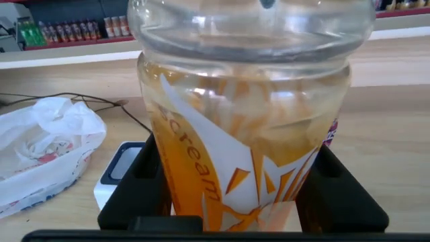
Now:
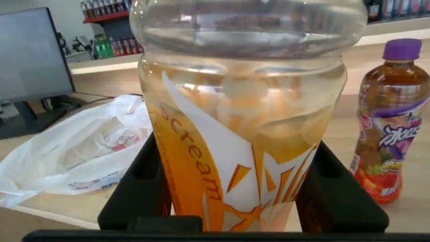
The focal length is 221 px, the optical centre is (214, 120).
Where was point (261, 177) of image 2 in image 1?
moved
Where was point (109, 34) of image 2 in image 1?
[37, 18]
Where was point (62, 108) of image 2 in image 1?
out of view
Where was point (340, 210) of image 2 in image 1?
on the gripper
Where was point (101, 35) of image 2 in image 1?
[27, 19]
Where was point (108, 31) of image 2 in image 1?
[36, 14]
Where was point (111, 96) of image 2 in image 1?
[38, 96]
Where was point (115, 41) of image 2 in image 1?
[46, 26]
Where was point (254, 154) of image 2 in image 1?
moved
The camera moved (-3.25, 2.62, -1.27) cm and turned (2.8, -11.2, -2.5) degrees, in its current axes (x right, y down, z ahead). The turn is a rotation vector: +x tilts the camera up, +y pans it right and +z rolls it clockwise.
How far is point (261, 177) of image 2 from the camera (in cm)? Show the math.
In image 1: it moved, so can't triangulate
Depth by eye ≈ 7.1 cm
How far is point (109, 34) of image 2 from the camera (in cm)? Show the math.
In image 1: (37, 18)
Lens distortion: small
Corrected for the turn = (37, 18) rotated by (-2.8, 11.2, 2.5) degrees = (105, 36)
Shift in x = 105 - 109 = -4 px, too small to triangulate
Depth by eye ≈ 239.6 cm
